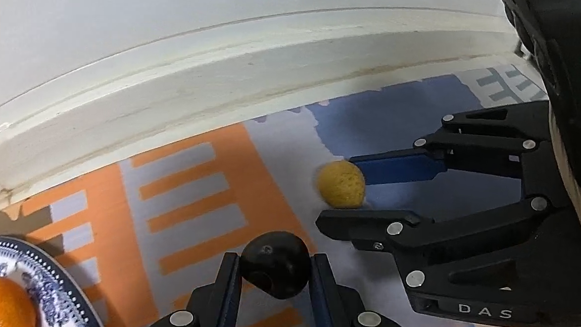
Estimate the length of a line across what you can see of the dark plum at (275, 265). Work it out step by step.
Physical size ≈ 2.6 cm
Opposite edges: (260, 290), (295, 235)
Size in the image = sqrt((295 - 260)^2 + (290 - 235)^2) = 65 px
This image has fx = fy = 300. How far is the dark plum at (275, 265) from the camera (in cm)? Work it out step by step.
Distance from the camera = focal length * physical size / size in the image = 300 * 2.6 / 65 = 12.0 cm
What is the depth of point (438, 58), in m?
0.298
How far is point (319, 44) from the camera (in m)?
0.221
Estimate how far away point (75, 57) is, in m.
0.152
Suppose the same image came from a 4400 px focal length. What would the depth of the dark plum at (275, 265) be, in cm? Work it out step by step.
Distance from the camera = focal length * physical size / size in the image = 4400 * 2.6 / 65 = 176.0 cm
